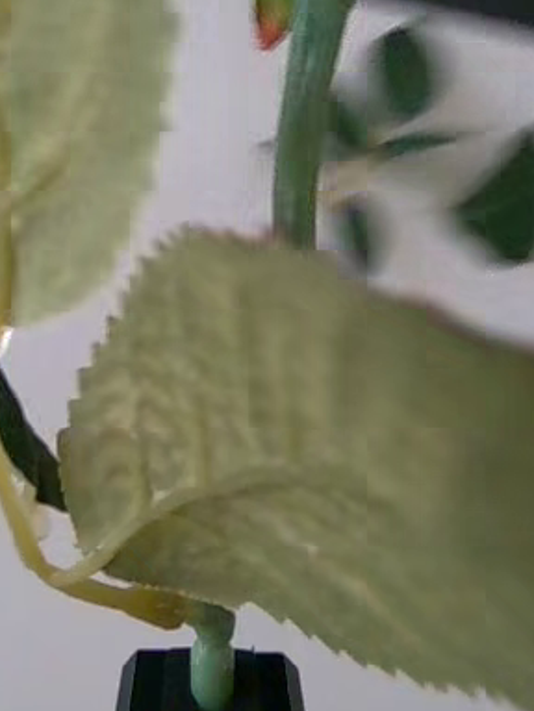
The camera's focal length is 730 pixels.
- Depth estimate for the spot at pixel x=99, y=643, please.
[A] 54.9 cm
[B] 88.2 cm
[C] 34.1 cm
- C
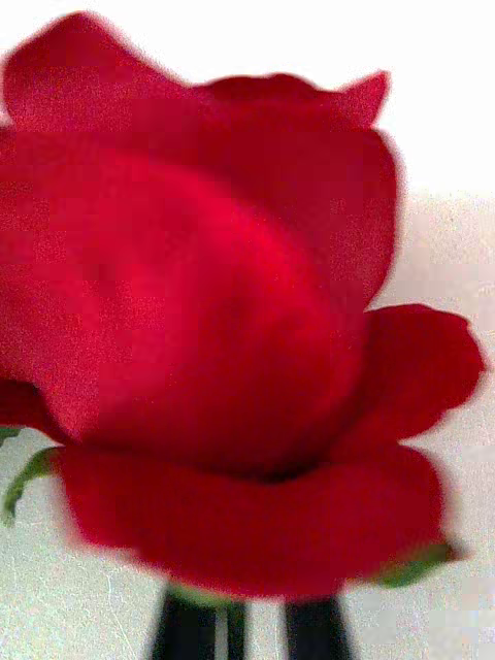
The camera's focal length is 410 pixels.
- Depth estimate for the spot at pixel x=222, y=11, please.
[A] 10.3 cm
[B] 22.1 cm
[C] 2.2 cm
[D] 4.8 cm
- A
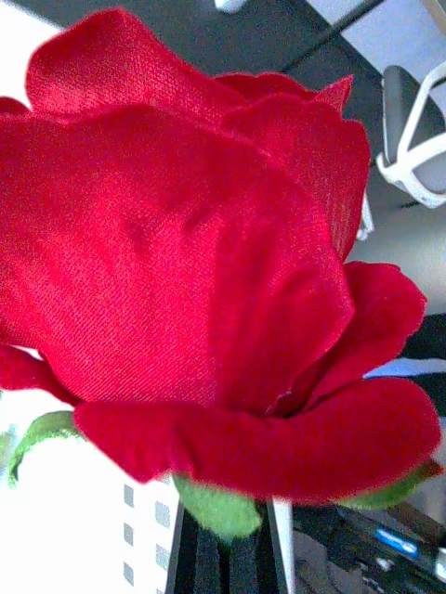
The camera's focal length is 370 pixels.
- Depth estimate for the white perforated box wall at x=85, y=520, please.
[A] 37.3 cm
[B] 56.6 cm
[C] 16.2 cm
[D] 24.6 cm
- D
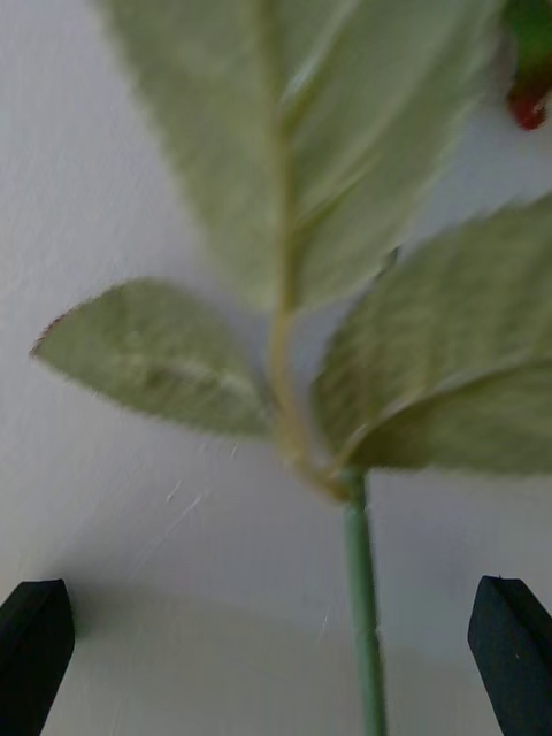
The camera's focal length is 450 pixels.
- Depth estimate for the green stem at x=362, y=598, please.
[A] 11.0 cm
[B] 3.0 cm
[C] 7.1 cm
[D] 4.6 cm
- A
